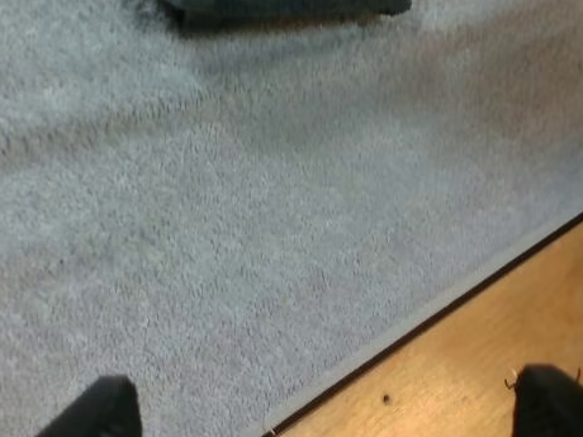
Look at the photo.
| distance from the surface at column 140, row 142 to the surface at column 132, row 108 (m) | 0.015 |
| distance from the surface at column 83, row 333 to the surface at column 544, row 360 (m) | 0.259 |
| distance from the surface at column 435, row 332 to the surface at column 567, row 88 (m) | 0.211 |
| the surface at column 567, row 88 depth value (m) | 0.505 |
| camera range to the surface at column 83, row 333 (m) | 0.295 |
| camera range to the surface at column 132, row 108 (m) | 0.330 |
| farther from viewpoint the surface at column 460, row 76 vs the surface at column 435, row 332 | surface at column 460, row 76 |
